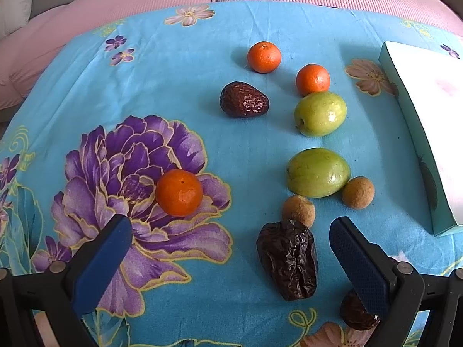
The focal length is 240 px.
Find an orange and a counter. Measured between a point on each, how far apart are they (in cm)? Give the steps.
Orange: pixel (179, 192), depth ≈ 16.1 cm
Counter: pixel (163, 67), depth ≈ 28.3 cm
Gap across the image ≈ 14.2 cm
Depth gap = 28.3 - 16.1 = 12.2 cm
Straight-line distance = √(gap across the image² + depth gap²) = √(14.2² + 12.2²) = 18.7 cm
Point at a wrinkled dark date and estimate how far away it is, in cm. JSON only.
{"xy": [288, 258], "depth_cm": 12.8}
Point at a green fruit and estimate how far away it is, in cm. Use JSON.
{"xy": [317, 171], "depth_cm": 15.4}
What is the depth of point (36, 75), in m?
0.54
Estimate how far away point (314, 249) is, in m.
0.13
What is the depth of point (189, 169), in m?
0.20
